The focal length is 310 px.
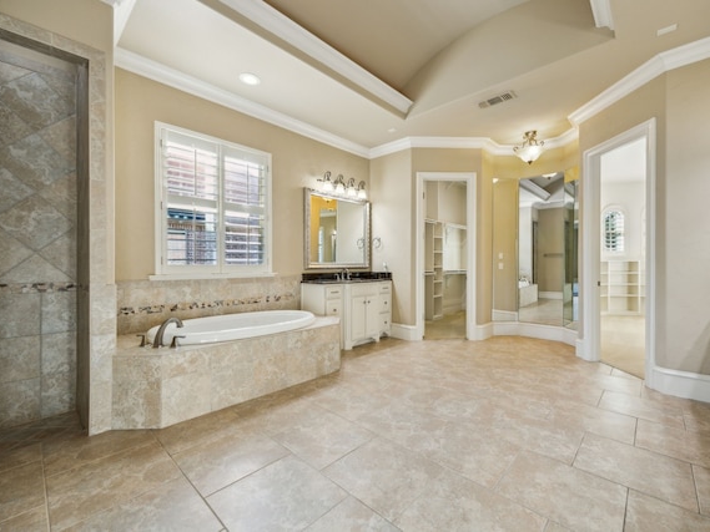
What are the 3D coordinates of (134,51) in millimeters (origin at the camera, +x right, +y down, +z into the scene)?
(-1855, -1813, 2744)

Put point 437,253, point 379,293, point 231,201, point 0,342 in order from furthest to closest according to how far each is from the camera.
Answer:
point 437,253 > point 379,293 > point 231,201 > point 0,342

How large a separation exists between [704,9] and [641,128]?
0.88 m

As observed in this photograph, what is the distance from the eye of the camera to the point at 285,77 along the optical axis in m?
3.00

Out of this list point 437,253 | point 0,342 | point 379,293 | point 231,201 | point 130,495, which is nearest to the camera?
point 130,495

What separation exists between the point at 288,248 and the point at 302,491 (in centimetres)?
279

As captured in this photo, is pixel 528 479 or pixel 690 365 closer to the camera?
pixel 528 479

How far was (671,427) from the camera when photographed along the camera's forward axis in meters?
1.99

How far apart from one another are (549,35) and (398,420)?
343 centimetres

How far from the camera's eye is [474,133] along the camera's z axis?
419cm

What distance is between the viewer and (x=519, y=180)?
4.72 metres

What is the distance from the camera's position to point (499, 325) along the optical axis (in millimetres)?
4720

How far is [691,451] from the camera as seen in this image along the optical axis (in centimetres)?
173

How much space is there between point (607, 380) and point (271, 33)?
4.26 metres

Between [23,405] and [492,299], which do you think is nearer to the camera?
[23,405]

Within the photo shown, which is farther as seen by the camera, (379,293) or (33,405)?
(379,293)

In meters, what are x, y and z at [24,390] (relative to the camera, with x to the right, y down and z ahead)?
(-2.32, 0.88, 2.33)

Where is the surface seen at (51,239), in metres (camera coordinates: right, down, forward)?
(-2.23, -0.19, 2.44)

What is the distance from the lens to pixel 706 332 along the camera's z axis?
7.74 feet

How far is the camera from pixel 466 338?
4.47 meters

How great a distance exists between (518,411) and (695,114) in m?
2.78

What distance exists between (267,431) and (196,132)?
281 cm

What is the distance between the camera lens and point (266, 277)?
3.69 m
